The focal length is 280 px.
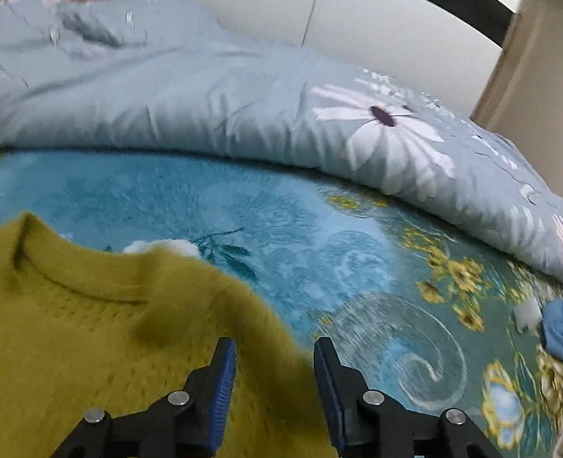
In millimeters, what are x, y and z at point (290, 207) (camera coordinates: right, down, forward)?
(9, -21, 277)

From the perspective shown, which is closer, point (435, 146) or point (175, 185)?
point (175, 185)

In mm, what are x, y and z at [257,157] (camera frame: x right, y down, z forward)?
(-28, -83, 319)

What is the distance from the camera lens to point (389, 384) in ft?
0.542

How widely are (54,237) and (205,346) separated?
15.7 centimetres

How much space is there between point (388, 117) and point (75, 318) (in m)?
0.396

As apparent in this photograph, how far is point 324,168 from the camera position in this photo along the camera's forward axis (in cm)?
31.9

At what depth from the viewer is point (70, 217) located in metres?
0.217

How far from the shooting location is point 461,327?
0.216 meters

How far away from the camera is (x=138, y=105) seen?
29.3 cm

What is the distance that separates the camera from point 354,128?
303 millimetres

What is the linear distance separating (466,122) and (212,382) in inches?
42.96

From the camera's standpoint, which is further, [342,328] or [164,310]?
[342,328]

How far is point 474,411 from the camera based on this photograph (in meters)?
0.153

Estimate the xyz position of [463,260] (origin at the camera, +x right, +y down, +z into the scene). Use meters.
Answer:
(0.224, 0.030, 0.290)

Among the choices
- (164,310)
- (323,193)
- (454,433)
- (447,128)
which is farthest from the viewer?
(447,128)

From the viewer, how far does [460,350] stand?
0.196 metres

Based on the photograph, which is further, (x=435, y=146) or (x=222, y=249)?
(x=435, y=146)

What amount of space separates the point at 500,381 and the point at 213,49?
2.249 feet

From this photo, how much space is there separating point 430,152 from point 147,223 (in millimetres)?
327

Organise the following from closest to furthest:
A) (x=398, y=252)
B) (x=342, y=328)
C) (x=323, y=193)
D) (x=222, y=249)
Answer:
(x=342, y=328) → (x=222, y=249) → (x=398, y=252) → (x=323, y=193)

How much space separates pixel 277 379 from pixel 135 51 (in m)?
0.637

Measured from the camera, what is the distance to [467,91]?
122.9 centimetres
